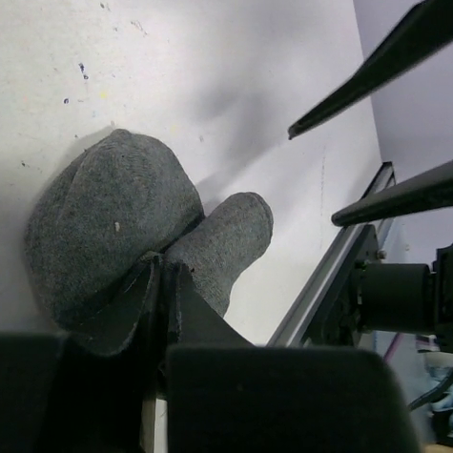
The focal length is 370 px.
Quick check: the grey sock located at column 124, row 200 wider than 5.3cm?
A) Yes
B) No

B

